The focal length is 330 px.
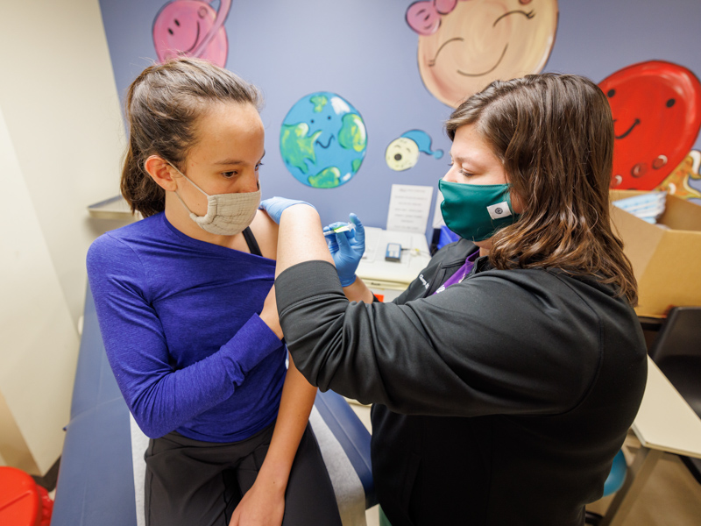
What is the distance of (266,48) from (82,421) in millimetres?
2193

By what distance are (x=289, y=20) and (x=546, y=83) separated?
1.90 metres

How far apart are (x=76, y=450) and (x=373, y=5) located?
256cm

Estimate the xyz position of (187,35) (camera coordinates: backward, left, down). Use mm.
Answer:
(-2080, 1029, -1432)

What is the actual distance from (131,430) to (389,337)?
1.25 meters

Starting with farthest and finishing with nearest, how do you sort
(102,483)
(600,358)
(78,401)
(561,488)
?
1. (78,401)
2. (102,483)
3. (561,488)
4. (600,358)

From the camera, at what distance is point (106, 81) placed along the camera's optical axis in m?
2.15

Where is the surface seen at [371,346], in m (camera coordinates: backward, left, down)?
(-0.59, -0.04, 0.15)

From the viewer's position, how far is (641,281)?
1609mm

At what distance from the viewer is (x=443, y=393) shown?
0.57m

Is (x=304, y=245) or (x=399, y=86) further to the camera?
(x=399, y=86)

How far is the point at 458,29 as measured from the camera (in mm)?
1913

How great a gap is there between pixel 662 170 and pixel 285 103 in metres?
2.41

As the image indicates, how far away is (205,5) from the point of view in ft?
6.54

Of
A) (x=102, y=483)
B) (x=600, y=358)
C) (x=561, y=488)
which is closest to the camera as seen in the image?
(x=600, y=358)

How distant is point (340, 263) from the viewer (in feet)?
3.56

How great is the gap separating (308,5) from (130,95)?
1609 millimetres

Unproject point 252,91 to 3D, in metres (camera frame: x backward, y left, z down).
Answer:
(-0.89, 0.26, -0.46)

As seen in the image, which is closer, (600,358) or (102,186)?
(600,358)

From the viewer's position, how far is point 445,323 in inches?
23.2

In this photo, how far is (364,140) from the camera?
227 cm

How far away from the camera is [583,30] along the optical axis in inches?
72.0

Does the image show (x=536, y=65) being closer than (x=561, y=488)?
No
